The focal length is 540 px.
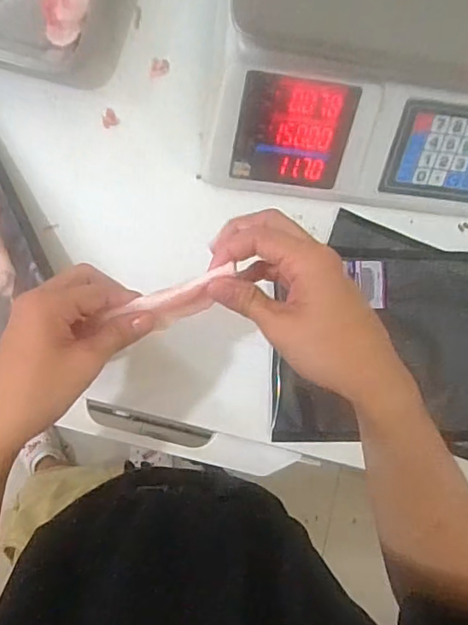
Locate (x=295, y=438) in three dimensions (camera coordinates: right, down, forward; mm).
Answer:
(61, 131, 551)

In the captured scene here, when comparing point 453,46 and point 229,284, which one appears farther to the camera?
point 453,46

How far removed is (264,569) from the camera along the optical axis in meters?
0.458

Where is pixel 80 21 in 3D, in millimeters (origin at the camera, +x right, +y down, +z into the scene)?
(-157, -290, 561)

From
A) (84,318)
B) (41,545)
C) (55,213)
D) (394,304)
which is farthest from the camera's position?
(394,304)

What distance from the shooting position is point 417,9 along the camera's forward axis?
0.541 meters

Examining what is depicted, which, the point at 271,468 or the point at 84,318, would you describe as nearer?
the point at 84,318

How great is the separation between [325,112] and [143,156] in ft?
0.612

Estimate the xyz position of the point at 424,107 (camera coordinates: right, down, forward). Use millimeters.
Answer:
(180, -194, 556)

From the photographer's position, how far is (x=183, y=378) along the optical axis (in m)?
0.550

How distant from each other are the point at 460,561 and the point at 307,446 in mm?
176

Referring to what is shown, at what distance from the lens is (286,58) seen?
1.732ft

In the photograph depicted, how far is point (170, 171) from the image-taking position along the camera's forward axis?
577mm

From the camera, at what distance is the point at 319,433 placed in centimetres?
55.0

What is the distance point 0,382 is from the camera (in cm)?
33.6

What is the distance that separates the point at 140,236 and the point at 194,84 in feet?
0.575

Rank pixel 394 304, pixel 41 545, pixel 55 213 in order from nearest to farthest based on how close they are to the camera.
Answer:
1. pixel 41 545
2. pixel 55 213
3. pixel 394 304

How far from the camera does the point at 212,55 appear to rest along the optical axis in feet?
1.959

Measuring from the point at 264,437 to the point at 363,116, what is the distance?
33.0 cm

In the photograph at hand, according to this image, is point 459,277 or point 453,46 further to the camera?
point 459,277

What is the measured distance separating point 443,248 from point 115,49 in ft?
1.355

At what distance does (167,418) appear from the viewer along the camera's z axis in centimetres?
54.1

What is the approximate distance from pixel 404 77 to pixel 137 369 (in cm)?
37.5
